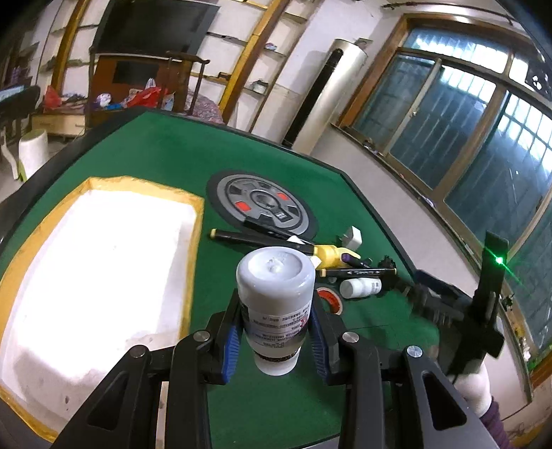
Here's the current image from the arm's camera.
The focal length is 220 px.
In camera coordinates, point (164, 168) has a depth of 36.6 centimetres.
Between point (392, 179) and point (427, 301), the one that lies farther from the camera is point (392, 179).
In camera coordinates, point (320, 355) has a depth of 7.1 centimetres.
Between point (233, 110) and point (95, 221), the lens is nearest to point (95, 221).
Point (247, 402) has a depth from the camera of 14.6 centimetres.
